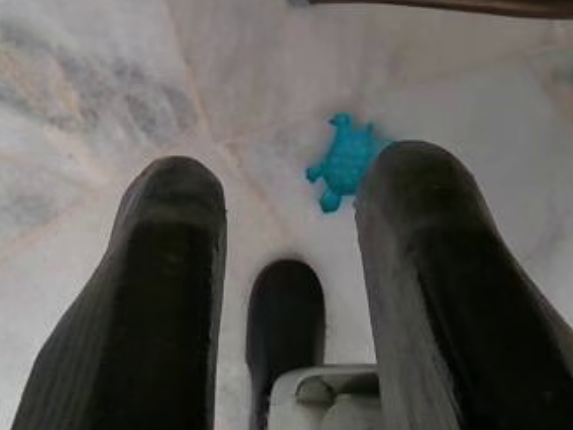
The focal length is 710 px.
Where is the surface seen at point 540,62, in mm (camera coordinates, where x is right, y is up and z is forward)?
(244, 147, 689)

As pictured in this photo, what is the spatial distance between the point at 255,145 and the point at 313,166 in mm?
57

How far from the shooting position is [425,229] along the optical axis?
3.16 inches

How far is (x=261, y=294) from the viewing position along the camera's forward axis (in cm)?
64.9

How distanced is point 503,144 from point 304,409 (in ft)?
1.43

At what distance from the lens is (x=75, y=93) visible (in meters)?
0.65

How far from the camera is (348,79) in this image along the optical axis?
0.67 m

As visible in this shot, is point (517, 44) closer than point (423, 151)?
No

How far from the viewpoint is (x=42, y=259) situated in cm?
64.2

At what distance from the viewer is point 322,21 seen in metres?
0.67

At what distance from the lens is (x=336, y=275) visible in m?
0.67

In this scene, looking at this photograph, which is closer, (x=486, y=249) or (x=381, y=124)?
(x=486, y=249)

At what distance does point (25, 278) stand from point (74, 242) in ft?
0.18

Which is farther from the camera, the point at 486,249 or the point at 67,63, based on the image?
the point at 67,63

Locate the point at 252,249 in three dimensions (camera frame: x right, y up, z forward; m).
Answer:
(-0.031, -0.030, 0.658)

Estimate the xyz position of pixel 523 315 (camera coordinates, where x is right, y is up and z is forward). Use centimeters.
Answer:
(2.2, -0.9, 6.9)

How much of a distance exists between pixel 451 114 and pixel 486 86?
44 millimetres

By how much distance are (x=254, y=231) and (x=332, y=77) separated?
0.16 meters

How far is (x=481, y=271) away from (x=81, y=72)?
62.5cm

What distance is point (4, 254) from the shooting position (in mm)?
639

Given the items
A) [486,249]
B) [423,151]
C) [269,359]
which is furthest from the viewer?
[269,359]

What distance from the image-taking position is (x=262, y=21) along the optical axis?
66.0 cm

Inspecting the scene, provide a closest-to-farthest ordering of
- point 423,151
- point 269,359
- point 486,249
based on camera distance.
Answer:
point 486,249 < point 423,151 < point 269,359
